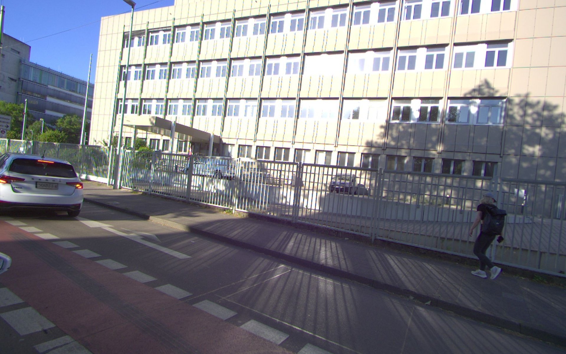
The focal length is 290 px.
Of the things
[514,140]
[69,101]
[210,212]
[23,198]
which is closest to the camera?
[23,198]

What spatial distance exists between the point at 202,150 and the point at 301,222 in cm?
3274

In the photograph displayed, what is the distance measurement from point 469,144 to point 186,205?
24.4 m

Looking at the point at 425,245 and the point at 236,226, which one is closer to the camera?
the point at 425,245

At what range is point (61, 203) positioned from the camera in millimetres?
6748

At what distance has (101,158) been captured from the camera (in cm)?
1579

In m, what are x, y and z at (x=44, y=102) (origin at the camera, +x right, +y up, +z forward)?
(-58.98, 19.54, 71.57)

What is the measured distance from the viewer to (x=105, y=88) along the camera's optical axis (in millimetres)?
43235

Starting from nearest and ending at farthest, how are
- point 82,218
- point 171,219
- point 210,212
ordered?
1. point 82,218
2. point 171,219
3. point 210,212

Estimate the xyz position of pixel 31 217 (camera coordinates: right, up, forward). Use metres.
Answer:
(-5.99, -0.74, 6.90)

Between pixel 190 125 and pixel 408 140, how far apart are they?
2550 cm

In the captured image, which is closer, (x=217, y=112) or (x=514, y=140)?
(x=514, y=140)

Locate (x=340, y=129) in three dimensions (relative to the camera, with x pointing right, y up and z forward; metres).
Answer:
(5.74, 5.34, 29.46)

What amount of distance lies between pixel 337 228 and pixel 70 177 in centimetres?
706

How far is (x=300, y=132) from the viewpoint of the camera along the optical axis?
102 ft

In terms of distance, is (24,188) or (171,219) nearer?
(24,188)

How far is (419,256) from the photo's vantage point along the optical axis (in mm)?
6990

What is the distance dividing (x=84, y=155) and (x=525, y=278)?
2016 centimetres

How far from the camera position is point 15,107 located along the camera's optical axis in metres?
61.7

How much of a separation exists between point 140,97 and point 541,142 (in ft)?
147

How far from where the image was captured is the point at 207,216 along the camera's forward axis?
9650 millimetres

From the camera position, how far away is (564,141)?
891 inches

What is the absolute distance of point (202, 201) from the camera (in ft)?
39.0
